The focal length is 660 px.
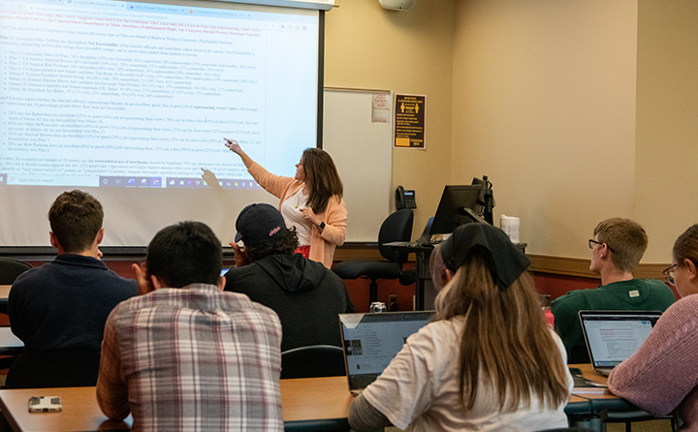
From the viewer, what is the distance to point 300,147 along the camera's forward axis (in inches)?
201

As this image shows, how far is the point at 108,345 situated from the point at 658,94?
365cm

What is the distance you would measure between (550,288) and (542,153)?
0.97 metres

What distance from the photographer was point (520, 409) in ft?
4.57

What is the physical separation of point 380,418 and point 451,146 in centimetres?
470

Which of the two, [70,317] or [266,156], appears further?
[266,156]

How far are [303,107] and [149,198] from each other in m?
1.34

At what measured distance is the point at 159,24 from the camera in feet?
15.6

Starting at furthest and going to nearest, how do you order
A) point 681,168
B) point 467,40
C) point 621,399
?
point 467,40 > point 681,168 > point 621,399

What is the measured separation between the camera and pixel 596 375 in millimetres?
2137

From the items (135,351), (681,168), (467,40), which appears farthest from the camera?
(467,40)

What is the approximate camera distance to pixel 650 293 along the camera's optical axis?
251 centimetres

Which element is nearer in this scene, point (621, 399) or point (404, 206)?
point (621, 399)

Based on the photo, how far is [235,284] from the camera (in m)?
2.32

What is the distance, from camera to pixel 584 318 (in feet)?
6.98

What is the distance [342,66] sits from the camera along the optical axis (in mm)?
5574

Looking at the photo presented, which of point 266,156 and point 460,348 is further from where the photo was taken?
point 266,156

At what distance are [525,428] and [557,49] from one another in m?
3.79

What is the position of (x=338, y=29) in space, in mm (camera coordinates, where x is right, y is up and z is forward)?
(-85, 1565, 5566)

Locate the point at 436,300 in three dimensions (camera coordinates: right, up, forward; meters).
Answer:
(0.20, -0.19, 1.52)

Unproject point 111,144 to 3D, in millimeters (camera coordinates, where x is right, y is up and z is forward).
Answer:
(-1673, 501, 4664)

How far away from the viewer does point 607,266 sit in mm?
2613

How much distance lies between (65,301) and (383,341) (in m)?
1.00
